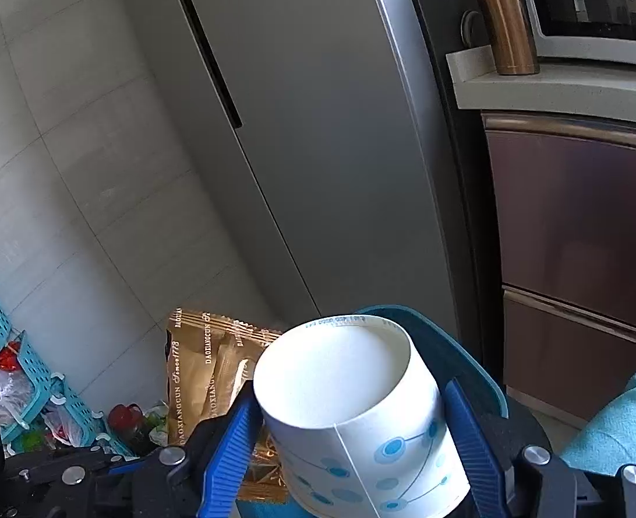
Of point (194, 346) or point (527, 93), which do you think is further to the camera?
point (527, 93)

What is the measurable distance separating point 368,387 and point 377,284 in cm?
67.2

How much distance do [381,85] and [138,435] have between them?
1303 mm

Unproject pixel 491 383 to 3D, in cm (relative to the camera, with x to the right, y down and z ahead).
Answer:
(11.7, 8.3, 21.0)

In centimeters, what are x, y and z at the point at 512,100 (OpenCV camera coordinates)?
(25.2, -22.0, 39.4)

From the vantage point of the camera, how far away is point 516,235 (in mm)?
518

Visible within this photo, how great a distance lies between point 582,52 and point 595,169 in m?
0.248

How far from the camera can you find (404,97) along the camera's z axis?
0.427 meters

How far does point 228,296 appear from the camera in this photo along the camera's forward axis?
1.383 metres

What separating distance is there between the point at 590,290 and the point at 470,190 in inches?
10.17

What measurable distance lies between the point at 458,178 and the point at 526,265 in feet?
0.619

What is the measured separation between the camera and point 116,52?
2.994 feet

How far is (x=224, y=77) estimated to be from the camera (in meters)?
0.709

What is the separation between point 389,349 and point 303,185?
66.4cm

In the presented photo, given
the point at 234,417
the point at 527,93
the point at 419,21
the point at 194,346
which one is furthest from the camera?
the point at 419,21

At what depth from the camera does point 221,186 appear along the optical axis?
43.44 inches

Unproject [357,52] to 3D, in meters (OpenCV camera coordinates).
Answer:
(0.048, -0.286, 0.433)

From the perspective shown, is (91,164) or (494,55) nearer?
(494,55)

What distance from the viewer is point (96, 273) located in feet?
3.432

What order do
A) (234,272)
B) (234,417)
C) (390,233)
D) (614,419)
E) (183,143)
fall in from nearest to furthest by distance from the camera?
(234,417) < (614,419) < (390,233) < (183,143) < (234,272)

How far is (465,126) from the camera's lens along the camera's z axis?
1.619ft

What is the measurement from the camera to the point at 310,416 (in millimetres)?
90

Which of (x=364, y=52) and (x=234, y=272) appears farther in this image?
(x=234, y=272)
